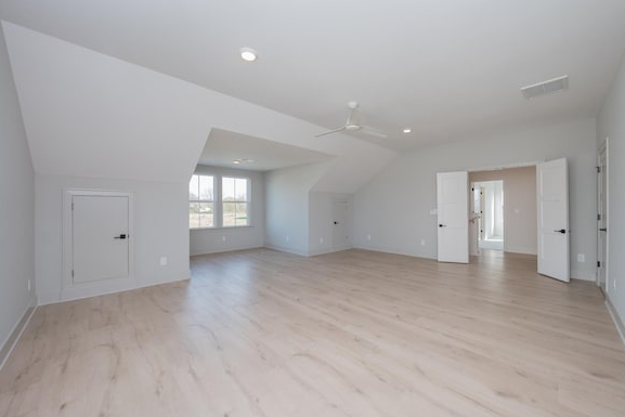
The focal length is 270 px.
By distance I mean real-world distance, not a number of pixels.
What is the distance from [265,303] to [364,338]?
1.53 m

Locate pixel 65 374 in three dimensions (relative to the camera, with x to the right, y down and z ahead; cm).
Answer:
(-194, 130, 219)

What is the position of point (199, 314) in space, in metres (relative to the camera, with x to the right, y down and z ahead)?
(-1.37, 1.29, 3.36)

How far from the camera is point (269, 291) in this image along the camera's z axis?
166 inches

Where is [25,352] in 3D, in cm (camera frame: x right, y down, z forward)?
(-257, 129, 251)

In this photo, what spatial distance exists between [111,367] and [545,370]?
3.48 metres

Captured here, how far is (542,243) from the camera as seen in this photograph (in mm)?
4862

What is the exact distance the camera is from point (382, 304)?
3.61 m

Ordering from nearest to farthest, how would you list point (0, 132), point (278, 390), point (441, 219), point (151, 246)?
point (278, 390) < point (0, 132) < point (151, 246) < point (441, 219)

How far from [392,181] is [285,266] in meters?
3.77

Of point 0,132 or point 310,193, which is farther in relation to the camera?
point 310,193

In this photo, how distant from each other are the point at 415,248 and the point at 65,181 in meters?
7.01

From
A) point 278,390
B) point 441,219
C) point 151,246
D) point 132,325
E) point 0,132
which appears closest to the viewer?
point 278,390

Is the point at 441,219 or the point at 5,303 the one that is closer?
the point at 5,303

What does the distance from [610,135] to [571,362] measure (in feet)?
9.43

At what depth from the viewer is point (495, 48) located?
2.53 meters

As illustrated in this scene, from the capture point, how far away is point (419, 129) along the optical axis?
16.8ft

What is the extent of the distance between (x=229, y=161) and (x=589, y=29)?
6544mm

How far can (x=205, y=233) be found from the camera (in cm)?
760

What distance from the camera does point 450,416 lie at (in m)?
1.67

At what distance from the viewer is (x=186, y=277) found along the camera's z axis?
496cm

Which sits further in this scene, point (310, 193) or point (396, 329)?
point (310, 193)

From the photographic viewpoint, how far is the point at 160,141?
154 inches
